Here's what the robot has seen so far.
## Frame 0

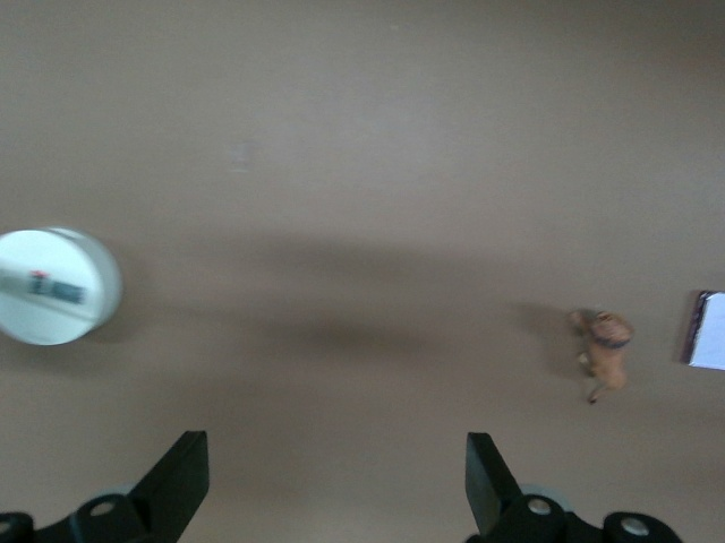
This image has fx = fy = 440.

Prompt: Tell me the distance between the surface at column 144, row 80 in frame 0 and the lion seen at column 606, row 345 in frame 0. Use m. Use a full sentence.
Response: The distance from the surface at column 144, row 80 in frame 0 to the lion seen at column 606, row 345 in frame 0 is 0.523m.

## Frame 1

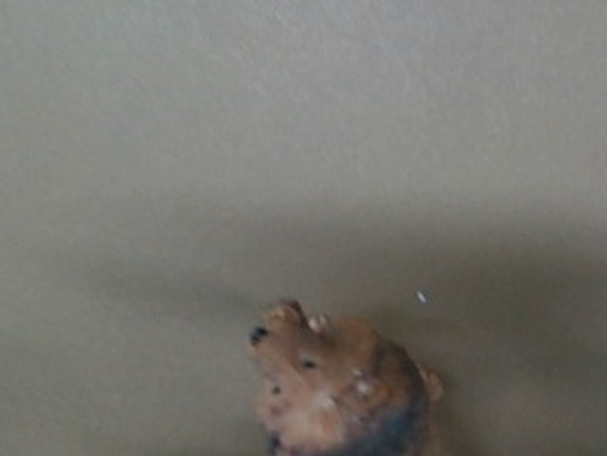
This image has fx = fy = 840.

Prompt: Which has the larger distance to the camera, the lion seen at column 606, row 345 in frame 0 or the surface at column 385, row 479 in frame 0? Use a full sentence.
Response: In terms of distance to the camera, between the lion seen at column 606, row 345 in frame 0 and the surface at column 385, row 479 in frame 0 the larger belongs to the surface at column 385, row 479 in frame 0.

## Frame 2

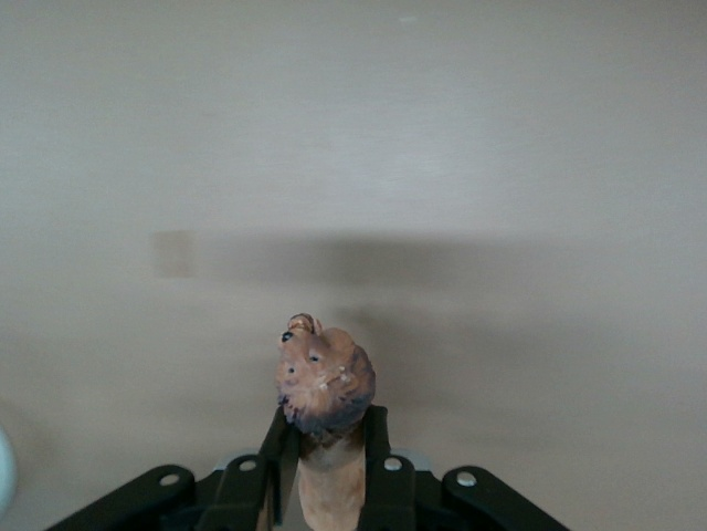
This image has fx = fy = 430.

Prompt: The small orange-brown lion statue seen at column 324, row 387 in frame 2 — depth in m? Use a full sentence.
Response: Measured from the camera, the small orange-brown lion statue seen at column 324, row 387 in frame 2 is 0.134m away.

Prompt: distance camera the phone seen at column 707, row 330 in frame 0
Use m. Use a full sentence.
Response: The phone seen at column 707, row 330 in frame 0 is at a depth of 0.481m.

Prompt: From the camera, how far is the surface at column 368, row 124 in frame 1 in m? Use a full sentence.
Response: The surface at column 368, row 124 in frame 1 lies at roughly 0.221m from the camera.

